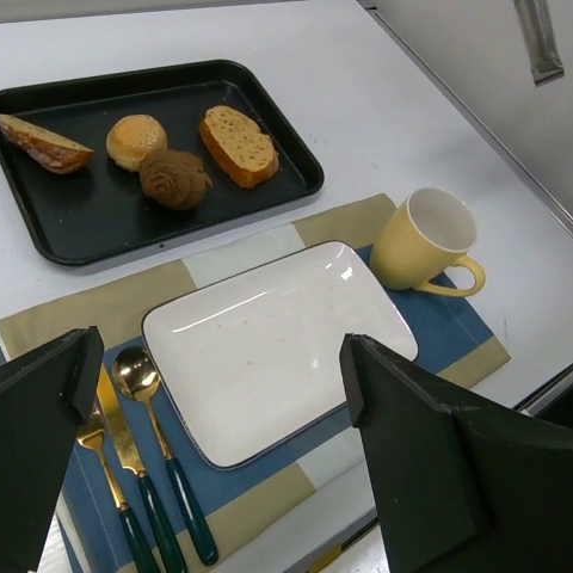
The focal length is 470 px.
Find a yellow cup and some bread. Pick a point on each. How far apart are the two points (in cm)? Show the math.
Yellow cup: at (411, 257), depth: about 47.1 cm
Bread: at (61, 155), depth: about 46.8 cm
Offset in the image plane: about 36.6 cm
Depth offset = 47.1 - 46.8 = 0.3 cm
Distance = sqrt(offset in the image plane^2 + depth offset^2) = sqrt(36.6^2 + 0.3^2) = 36.6 cm
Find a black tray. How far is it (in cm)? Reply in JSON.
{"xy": [90, 215], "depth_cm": 48.1}
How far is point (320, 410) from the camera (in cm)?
42.6
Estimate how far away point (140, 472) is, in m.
0.374
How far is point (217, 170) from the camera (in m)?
0.558
